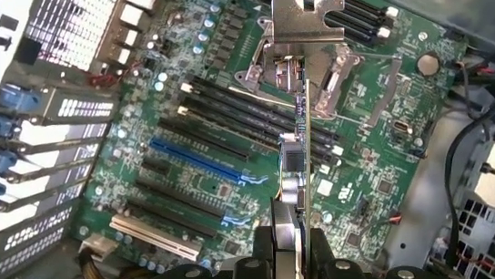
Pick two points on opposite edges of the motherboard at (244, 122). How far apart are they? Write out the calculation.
Physical span ≈ 28.9 cm
Opposite edges: (123, 77), (409, 183)
Apparent span = √((409 − 123)² + (183 − 77)²) = 305 px
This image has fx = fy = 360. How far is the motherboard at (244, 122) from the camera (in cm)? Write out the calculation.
Distance from the camera = focal length × physical span ÷ apparent span = 360 × 28.9 ÷ 305 = 34.1 cm
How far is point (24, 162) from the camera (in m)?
0.231
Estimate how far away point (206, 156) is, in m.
0.338
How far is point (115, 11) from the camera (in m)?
0.299
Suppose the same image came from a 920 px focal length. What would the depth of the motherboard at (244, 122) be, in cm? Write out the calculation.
Distance from the camera = focal length × physical span ÷ apparent span = 920 × 28.9 ÷ 305 = 87.2 cm
